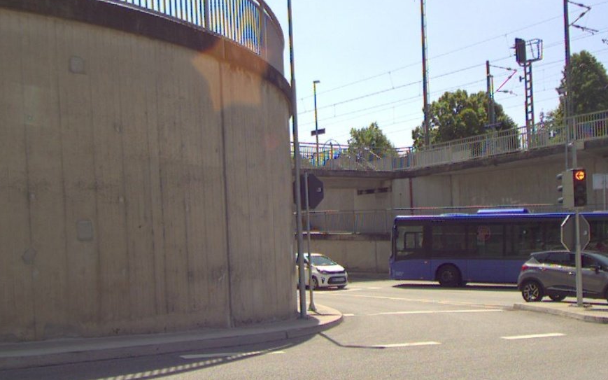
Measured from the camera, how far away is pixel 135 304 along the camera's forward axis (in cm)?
1025

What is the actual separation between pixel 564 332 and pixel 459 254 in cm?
1726

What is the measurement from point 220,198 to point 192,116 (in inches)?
57.3

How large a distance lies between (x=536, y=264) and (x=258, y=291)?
11.1 metres

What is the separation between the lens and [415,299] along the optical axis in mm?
20399

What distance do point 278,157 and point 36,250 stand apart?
22.8 feet

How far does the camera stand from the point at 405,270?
2986cm

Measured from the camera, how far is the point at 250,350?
8.85 meters

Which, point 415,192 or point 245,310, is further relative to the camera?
point 415,192

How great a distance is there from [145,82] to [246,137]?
288 centimetres

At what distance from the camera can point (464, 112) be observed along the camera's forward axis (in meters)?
75.2

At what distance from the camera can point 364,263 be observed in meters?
38.9

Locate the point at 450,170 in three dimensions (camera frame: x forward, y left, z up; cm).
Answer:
(3926, -824, 102)

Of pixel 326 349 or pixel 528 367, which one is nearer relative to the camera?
pixel 528 367

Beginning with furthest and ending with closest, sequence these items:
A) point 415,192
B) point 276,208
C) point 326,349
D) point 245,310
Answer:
point 415,192, point 276,208, point 245,310, point 326,349

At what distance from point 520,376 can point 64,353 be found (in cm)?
538

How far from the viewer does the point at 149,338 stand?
9071mm

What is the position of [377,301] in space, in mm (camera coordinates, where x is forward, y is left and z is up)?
(19669, -2105, -3072)

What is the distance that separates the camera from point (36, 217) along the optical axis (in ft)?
30.2

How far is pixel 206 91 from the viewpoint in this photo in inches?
473

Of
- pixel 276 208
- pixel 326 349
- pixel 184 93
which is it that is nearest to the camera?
pixel 326 349

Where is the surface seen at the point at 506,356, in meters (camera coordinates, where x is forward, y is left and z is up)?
(9.03, -2.67, -2.11)

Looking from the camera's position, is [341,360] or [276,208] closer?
[341,360]
